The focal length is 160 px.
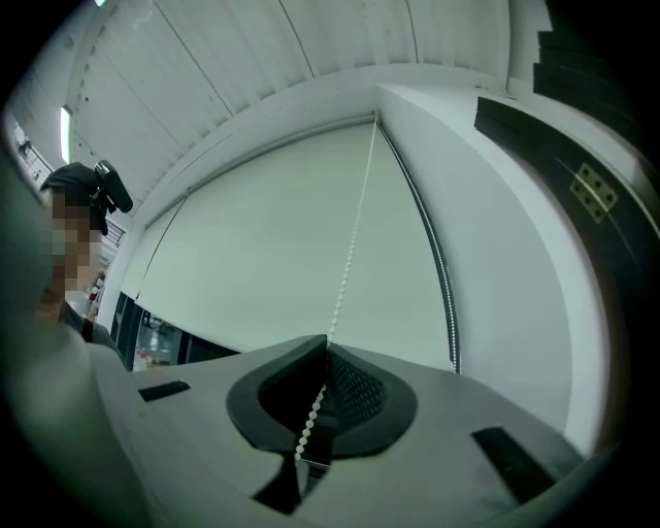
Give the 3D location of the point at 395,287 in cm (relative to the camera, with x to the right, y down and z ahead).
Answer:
(13.9, 4.8, 30.0)

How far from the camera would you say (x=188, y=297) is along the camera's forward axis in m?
0.469

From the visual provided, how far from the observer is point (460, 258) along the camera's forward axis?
0.242m

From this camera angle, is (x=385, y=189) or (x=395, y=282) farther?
(x=385, y=189)

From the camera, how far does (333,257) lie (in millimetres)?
372

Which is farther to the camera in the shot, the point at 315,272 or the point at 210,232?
the point at 210,232

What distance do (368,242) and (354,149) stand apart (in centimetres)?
49.7

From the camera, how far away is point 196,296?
1.498 feet

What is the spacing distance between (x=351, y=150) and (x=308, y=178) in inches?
9.47

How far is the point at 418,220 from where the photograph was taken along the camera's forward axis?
35.1 centimetres

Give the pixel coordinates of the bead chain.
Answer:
[351, 249]

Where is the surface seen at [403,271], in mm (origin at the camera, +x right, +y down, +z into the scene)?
(161, 17, 308)

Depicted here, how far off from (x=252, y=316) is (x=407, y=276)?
377 millimetres

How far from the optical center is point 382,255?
0.338m

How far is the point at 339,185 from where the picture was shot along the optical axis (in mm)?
488

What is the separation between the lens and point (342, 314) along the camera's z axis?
306 millimetres

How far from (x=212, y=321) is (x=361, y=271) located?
44.7cm

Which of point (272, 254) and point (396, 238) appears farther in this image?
point (272, 254)
